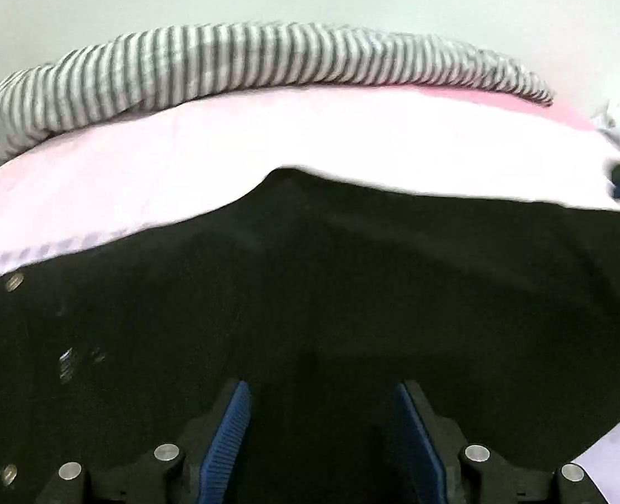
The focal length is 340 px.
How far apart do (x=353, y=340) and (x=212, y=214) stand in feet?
0.408

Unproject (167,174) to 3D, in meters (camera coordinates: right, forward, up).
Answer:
(-0.125, 0.279, 0.071)

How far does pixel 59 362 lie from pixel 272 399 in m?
0.121

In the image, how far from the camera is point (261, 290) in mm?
183

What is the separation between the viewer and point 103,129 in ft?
1.116

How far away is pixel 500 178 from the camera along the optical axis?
1.014 feet

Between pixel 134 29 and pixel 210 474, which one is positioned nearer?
pixel 210 474

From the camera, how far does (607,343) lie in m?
0.179

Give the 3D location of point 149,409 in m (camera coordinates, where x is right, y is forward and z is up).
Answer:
(-0.077, 0.137, -0.072)

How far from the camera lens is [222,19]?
1.472 ft

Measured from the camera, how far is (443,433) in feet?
0.250

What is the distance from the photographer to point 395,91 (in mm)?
435

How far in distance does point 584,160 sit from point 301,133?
437 mm

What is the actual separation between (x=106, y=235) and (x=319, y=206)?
16.1 cm

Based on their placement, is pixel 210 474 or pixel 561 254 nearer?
pixel 210 474

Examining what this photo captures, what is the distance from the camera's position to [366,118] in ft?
1.199

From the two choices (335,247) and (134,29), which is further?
(134,29)

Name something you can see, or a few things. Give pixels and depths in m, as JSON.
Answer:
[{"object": "pink bed", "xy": [263, 143], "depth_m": 0.315}]
